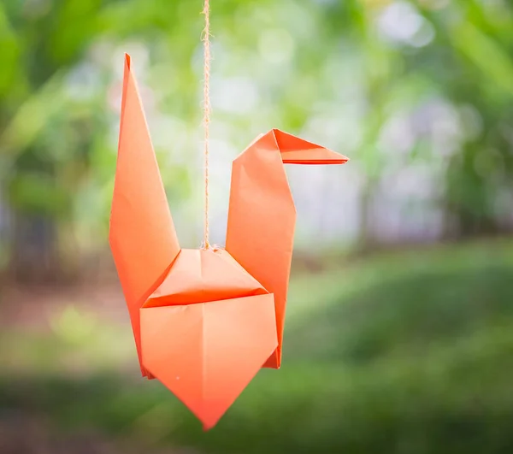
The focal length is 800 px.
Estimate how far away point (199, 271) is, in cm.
25.1
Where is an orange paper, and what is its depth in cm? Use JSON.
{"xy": [207, 286], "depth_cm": 24.7}
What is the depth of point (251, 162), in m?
0.276
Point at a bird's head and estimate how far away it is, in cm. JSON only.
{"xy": [305, 151], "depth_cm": 28.2}
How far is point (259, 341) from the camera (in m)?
0.250
